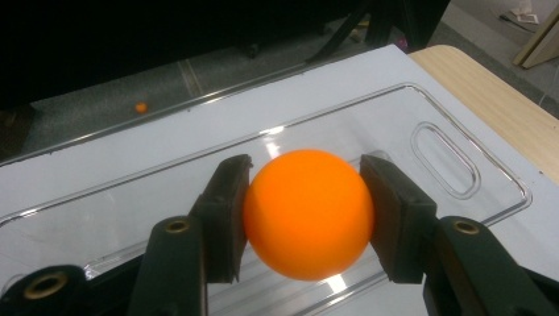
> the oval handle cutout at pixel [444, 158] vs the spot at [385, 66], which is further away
The spot at [385, 66]
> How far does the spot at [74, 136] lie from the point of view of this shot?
109.3 cm
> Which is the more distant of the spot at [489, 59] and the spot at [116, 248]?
The spot at [489, 59]
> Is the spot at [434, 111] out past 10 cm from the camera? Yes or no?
Yes
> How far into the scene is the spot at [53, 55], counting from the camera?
96.4 cm
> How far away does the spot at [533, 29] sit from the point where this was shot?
154.9 cm
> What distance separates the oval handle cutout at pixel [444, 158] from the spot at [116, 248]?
27.1 cm
